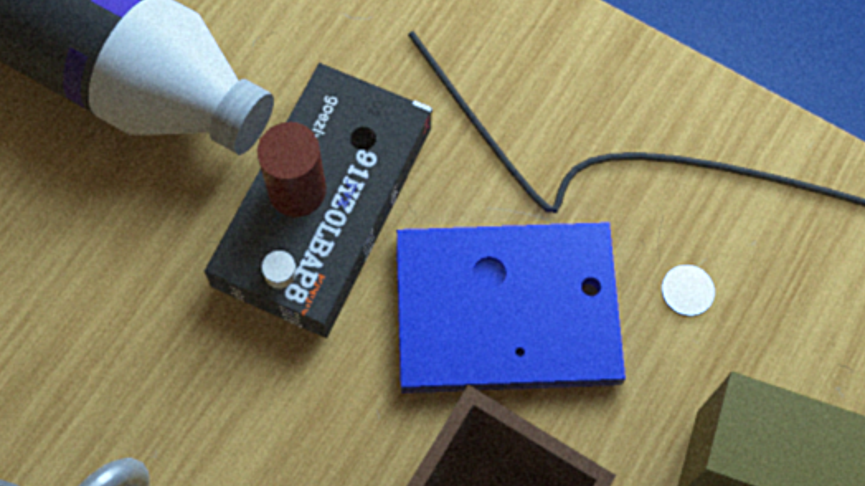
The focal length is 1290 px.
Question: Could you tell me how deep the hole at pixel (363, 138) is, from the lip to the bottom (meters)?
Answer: 0.01

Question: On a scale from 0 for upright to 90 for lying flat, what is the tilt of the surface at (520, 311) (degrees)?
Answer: 90

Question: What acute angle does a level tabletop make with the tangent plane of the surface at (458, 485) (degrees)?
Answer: 0

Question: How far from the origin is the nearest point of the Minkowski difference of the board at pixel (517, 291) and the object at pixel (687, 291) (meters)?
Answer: 0.02

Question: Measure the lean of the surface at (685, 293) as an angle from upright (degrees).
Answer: 90

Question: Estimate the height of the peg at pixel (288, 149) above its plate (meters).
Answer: 0.04

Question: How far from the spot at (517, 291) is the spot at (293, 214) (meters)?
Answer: 0.10

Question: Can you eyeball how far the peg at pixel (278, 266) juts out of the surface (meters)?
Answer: 0.01

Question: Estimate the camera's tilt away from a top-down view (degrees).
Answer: 20

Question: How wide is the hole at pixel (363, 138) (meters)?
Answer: 0.01

